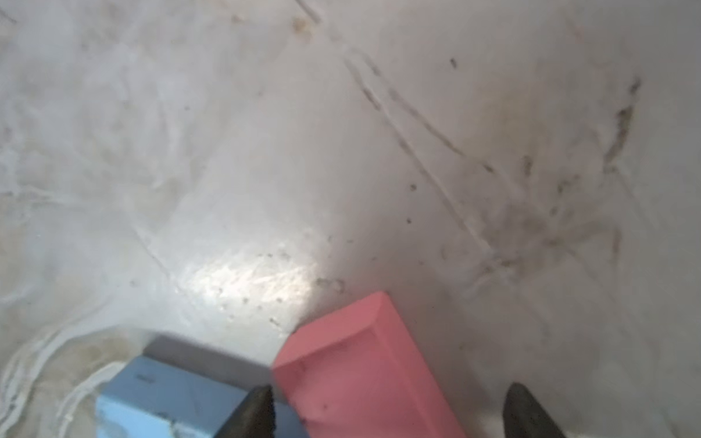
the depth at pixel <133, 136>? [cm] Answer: It's roughly 10.1cm from the lens.
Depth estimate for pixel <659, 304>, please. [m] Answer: It's about 0.080m away.
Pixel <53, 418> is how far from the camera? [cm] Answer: About 14.3cm.
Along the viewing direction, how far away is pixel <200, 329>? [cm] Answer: It's roughly 11.5cm from the lens.
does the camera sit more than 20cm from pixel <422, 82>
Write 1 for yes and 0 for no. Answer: 0
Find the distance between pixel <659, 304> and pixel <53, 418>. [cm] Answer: Around 17.9cm.
